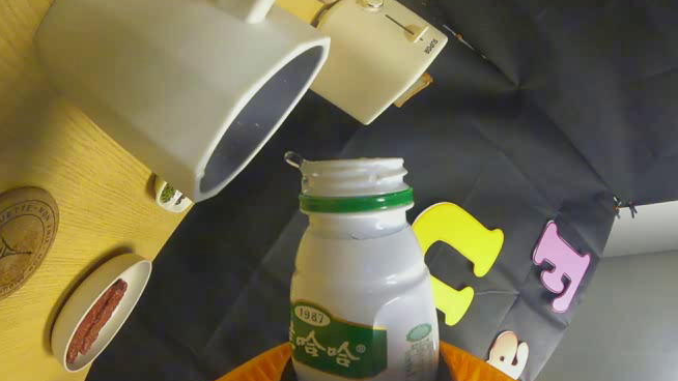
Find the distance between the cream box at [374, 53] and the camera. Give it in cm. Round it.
approximately 65 cm
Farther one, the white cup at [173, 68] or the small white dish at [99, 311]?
the small white dish
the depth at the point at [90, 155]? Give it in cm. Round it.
approximately 22 cm
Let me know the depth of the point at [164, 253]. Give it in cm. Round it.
approximately 77 cm
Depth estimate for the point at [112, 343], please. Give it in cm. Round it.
approximately 66 cm
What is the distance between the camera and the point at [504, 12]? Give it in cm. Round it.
approximately 97 cm
